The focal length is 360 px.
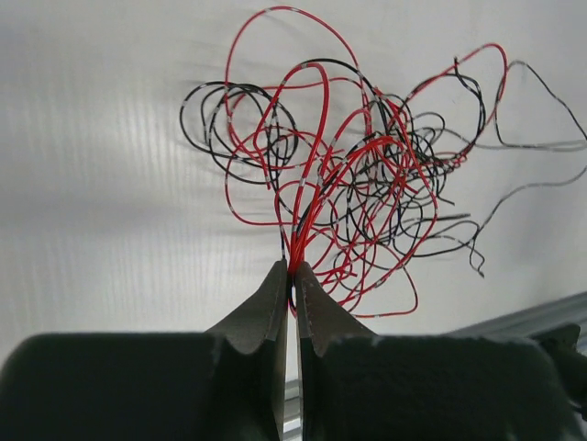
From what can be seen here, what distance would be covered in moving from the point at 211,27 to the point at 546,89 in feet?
1.147

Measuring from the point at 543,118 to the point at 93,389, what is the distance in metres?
0.461

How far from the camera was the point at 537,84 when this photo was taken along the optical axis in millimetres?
343

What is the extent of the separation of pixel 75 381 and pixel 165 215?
0.184 meters

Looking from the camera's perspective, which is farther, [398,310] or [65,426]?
[398,310]

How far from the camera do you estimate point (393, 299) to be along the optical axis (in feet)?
1.051

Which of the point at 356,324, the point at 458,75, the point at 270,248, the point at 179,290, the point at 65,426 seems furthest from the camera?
the point at 458,75

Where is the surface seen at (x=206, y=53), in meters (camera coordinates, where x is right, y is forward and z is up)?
(-0.042, 0.194, 0.096)

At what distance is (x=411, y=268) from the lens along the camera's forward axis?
1.056 feet

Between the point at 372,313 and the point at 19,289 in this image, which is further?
the point at 372,313

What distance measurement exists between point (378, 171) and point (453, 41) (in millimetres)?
124

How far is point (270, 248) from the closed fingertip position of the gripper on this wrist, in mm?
96

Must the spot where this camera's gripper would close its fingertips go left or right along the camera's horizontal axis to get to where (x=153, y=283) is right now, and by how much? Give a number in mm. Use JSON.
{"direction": "left", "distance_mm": 75}

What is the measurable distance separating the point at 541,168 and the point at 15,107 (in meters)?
0.467

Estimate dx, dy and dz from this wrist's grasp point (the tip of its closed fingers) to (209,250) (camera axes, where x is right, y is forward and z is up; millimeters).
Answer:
(-45, 75, 5)

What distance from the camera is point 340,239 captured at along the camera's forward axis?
0.271m

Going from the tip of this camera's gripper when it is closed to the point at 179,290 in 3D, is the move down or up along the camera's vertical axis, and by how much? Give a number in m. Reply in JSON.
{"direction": "down", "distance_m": 0.020}

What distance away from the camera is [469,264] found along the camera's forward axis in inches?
14.40

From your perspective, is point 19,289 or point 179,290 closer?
point 19,289

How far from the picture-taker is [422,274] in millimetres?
332

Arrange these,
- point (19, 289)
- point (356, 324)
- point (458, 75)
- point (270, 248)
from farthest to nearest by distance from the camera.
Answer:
point (458, 75) → point (270, 248) → point (19, 289) → point (356, 324)

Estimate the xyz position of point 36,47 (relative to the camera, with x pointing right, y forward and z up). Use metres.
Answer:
(-0.110, 0.161, 0.082)

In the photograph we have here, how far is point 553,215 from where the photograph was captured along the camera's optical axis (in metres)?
0.429

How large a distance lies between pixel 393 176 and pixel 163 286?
0.608ft

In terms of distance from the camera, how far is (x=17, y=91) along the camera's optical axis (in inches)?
6.37

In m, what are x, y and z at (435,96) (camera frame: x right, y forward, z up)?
(0.122, 0.282, 0.107)

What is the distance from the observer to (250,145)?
22.0 centimetres
